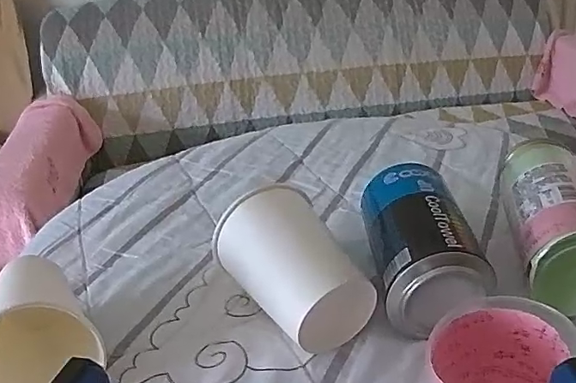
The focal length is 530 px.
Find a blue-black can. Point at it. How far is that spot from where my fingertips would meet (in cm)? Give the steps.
Where the fingertips would meet: at (324, 346), depth ~ 13.1 cm
Blue-black can: at (421, 247), depth ~ 27.7 cm
Forward = object depth - fingertip depth = 27.7 - 13.1 = 14.6 cm
Right of the fingertips ~ 5.2 cm
Down from the fingertips ~ -1.5 cm
Straight-line distance = sqrt(forward**2 + right**2 + down**2) = sqrt(14.6**2 + 5.2**2 + (-1.5)**2) = 15.6 cm
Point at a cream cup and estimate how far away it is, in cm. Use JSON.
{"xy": [36, 330], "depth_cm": 23.1}
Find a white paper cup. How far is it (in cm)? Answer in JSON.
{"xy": [293, 265], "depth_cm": 27.6}
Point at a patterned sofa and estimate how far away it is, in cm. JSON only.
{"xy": [304, 48], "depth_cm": 137.3}
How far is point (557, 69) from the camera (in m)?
1.502
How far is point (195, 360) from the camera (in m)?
0.284
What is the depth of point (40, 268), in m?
0.276
